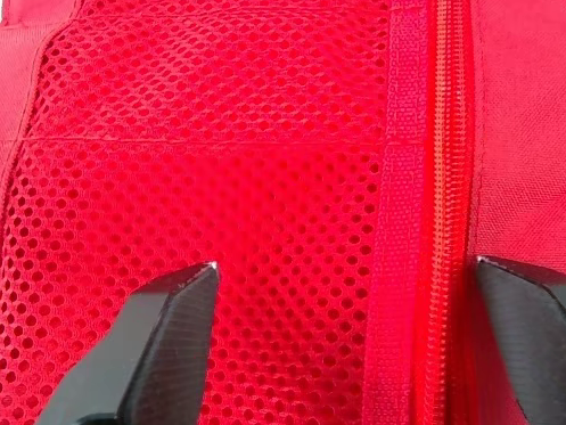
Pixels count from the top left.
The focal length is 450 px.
- How far is the zipper located at (443, 186) from where the picture was taken, in cm?
- 10.0 centimetres
- quick q: point (7, 87) farther from cam than point (423, 64)?
- yes
- Given 5 centimetres, is point (432, 340) nearer the camera than that?
- no
- i need the depth for point (470, 364)
Give it in cm.
- 9.1 centimetres
- Tell me how far into the scene point (345, 334) sits, measured from the camera. Give it in cm.
- 9.9 centimetres
- What's the depth to point (13, 204), in cm?
- 12.9 centimetres
- Estimate, in the real 3D scene, the distance from point (171, 214) to the zipper located at (443, 186). Give it in cm.
- 6.9 centimetres
